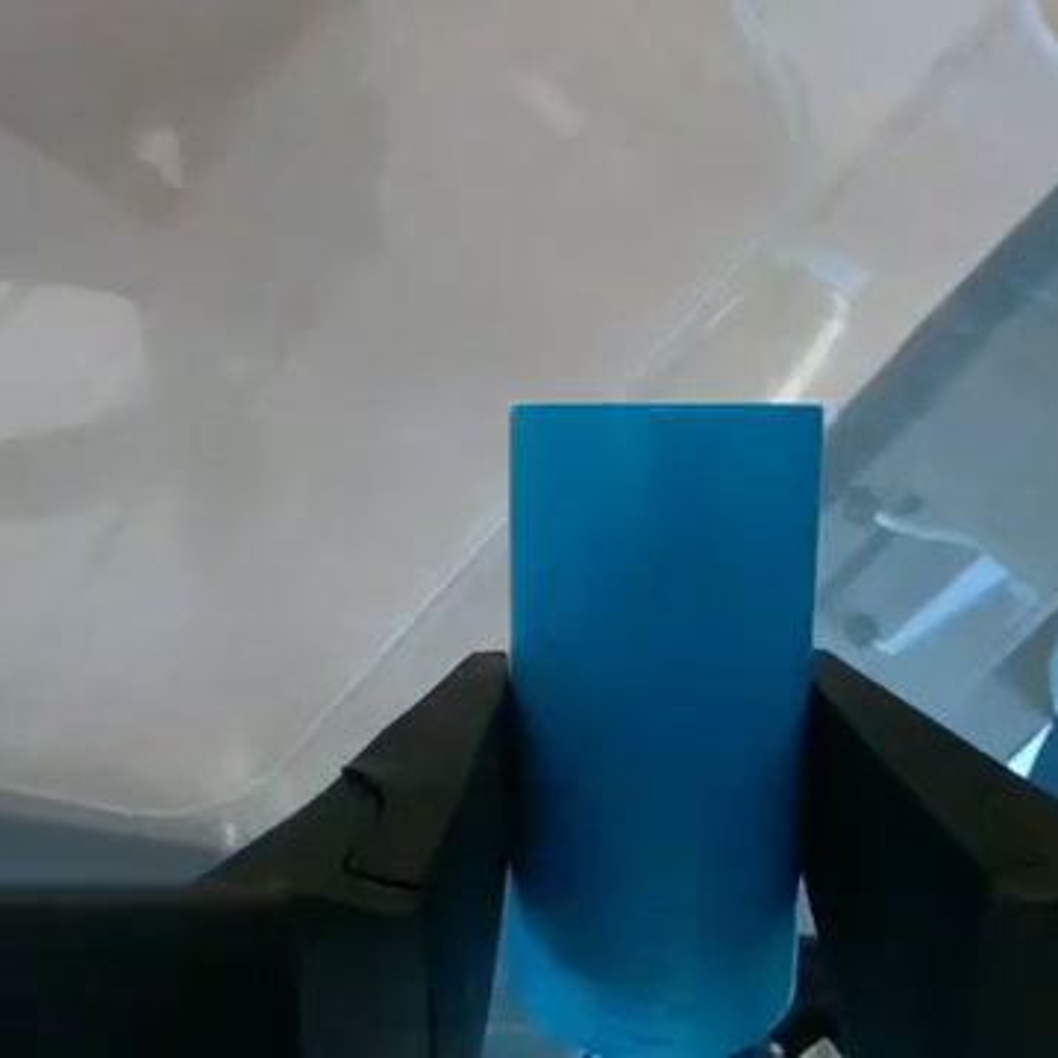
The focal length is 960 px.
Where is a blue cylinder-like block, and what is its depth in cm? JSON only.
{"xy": [662, 489], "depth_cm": 8.2}
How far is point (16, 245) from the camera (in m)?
0.12
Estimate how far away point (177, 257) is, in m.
0.14
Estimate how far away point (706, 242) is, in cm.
17.8
